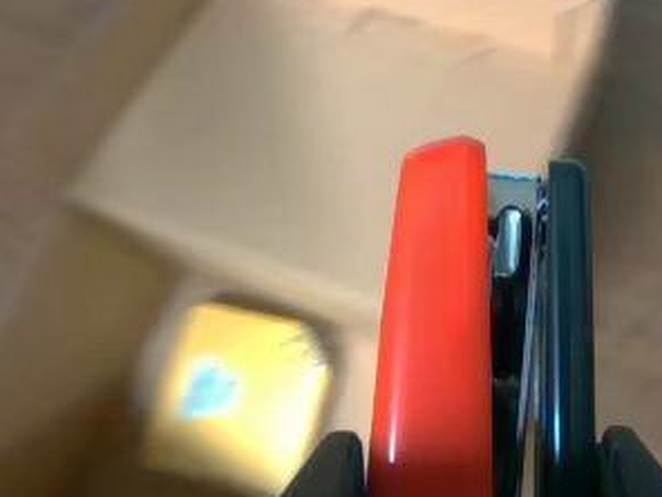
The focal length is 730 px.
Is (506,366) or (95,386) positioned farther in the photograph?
(95,386)

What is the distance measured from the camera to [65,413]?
1.209 feet

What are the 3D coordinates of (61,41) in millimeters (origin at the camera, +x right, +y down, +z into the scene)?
(-169, -133, 501)

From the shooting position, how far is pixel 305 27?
1.094 feet

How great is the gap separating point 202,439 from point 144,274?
8.6 cm

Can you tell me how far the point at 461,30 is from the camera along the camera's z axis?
1.015 ft

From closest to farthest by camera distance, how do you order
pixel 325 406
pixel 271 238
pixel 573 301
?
pixel 573 301 → pixel 271 238 → pixel 325 406

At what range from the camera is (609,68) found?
1.221 ft

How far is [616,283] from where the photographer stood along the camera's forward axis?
33.7 cm

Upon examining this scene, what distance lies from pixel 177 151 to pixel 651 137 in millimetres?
231

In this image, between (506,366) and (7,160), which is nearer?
(506,366)

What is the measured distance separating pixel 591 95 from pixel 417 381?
1.086ft

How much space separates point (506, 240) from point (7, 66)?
48.7 centimetres

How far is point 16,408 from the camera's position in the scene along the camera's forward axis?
0.341 metres

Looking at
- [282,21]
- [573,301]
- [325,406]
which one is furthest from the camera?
[325,406]

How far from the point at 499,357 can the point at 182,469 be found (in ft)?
1.010

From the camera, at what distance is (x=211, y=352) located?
1.238 feet

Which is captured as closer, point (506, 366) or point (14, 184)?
point (506, 366)

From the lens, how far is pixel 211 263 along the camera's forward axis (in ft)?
1.114

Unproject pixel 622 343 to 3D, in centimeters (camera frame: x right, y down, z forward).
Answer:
(13.8, 4.6, 32.7)

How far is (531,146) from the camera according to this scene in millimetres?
276

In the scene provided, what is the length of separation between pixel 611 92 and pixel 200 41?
20.9cm

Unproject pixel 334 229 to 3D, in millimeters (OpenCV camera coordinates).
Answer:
(2, -7, 285)
